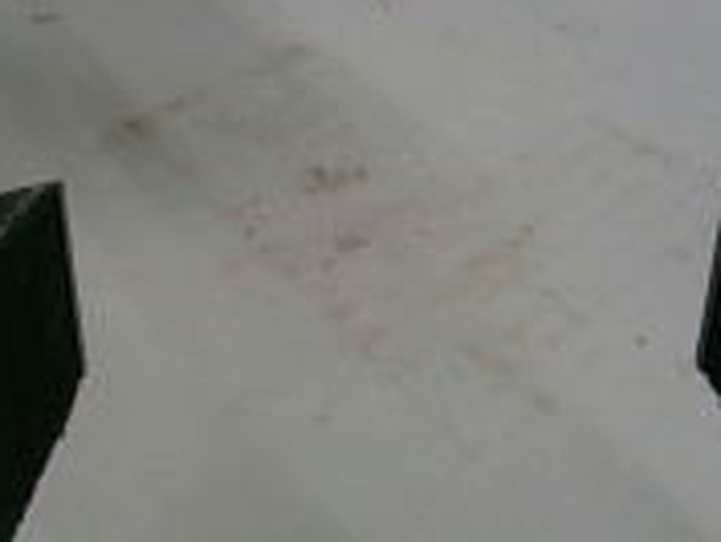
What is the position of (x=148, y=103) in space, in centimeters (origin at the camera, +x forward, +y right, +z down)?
(31.1, -7.5, -5.9)

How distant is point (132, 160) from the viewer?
0.944 feet

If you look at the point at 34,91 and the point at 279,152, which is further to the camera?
the point at 34,91

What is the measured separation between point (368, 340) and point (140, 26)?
18.9 centimetres

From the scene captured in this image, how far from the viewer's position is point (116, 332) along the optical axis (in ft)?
0.773

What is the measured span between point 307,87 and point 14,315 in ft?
0.764

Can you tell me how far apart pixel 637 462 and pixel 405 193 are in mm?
108

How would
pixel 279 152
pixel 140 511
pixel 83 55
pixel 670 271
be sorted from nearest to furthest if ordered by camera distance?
1. pixel 140 511
2. pixel 670 271
3. pixel 279 152
4. pixel 83 55

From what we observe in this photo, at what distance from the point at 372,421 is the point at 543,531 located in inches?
1.84

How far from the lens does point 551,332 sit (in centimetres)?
23.1

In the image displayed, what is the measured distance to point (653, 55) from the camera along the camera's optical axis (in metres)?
0.320

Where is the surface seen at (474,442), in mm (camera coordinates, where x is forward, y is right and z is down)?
(208, 26, 40)

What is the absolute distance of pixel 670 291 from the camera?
23.9 cm

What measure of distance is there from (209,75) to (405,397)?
0.527 feet

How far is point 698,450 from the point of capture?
205 millimetres

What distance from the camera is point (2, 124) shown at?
306 mm

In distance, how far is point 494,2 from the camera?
351mm

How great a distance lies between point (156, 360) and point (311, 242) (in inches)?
2.28

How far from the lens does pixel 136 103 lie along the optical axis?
0.312 meters

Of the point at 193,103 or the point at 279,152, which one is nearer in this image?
the point at 279,152

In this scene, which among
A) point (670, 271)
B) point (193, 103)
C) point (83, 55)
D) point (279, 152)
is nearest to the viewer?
point (670, 271)

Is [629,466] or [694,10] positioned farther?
[694,10]

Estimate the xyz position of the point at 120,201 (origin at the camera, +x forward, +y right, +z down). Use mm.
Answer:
(274, -75, -22)
